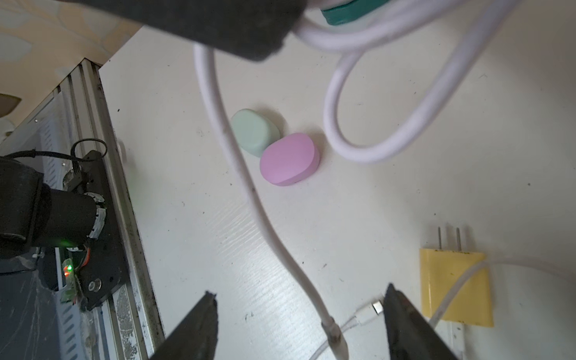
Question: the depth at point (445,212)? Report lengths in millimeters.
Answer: 207 mm

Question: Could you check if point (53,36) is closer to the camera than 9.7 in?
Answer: Nope

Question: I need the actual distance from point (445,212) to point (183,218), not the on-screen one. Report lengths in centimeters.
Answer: 26.8 cm

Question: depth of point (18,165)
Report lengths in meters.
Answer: 0.272 m

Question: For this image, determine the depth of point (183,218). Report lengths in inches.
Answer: 12.3 in

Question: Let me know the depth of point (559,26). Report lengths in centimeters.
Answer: 20.2 cm

